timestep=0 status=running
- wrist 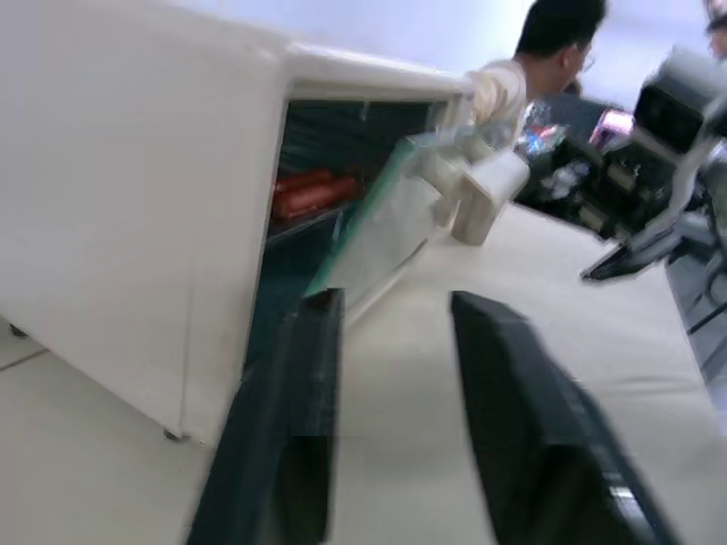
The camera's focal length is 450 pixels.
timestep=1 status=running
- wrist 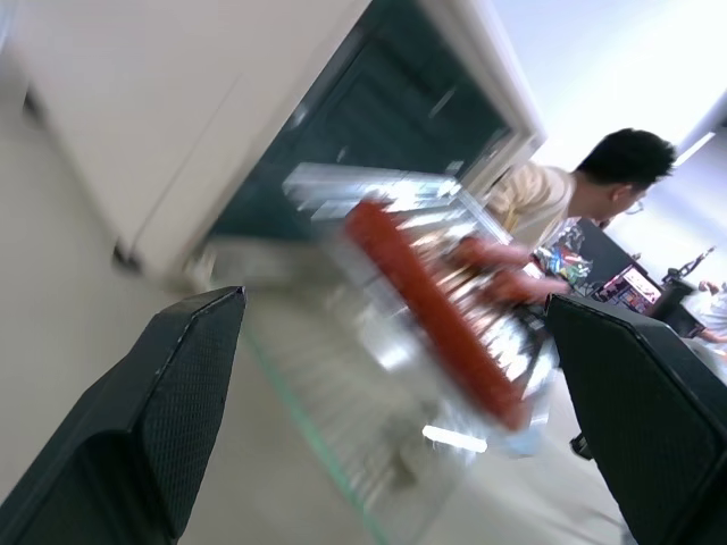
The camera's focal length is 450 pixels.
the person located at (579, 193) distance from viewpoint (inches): 48
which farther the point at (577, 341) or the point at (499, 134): point at (499, 134)
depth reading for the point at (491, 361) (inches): 6
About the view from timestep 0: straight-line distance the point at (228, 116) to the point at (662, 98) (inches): 9
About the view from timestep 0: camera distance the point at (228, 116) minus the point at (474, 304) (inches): 2
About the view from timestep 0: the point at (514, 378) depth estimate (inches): 3
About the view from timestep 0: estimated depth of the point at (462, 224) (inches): 21
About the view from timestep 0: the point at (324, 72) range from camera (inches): 5
